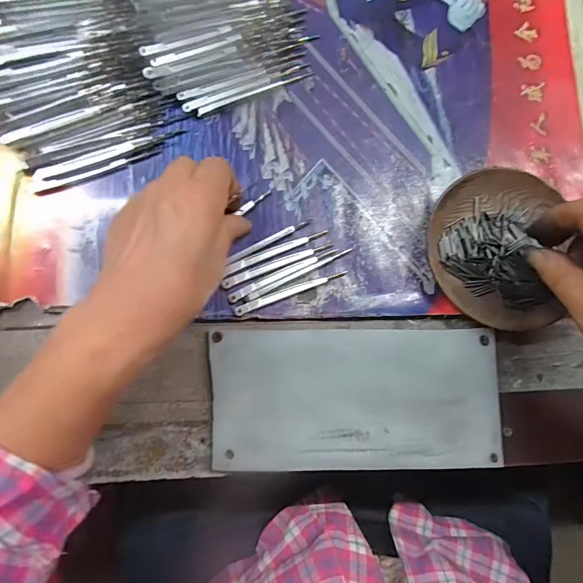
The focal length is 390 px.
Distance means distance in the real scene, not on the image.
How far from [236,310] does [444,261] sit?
155mm

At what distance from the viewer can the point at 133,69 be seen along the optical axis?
0.283 meters

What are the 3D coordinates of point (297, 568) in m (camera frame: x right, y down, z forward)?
(0.005, 0.208, 0.292)

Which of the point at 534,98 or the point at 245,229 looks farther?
the point at 534,98

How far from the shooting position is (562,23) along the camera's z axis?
1.071ft

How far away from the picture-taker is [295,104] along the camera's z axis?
306mm

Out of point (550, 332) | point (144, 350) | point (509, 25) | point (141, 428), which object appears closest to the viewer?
point (144, 350)

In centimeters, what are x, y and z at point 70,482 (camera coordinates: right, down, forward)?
(-11.4, 9.9, 20.1)

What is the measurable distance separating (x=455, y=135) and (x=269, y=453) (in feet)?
0.914

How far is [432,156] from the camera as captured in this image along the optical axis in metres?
0.306

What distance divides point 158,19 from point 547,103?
31.2 cm

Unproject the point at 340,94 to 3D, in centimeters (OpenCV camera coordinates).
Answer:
(3.9, -15.7, 31.0)

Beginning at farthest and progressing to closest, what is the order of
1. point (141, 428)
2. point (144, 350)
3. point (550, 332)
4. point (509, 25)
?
point (509, 25) > point (550, 332) > point (141, 428) > point (144, 350)

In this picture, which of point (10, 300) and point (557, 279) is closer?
point (557, 279)

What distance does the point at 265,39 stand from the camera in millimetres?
299

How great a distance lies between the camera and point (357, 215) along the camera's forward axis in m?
0.296

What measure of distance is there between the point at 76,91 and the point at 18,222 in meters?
0.102

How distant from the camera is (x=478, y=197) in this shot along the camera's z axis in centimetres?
29.4

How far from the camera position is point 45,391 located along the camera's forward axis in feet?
0.596

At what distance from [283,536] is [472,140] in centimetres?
36.1

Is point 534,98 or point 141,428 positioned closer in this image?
point 141,428

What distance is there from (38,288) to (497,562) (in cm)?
41.7

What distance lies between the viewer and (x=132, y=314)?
195 mm
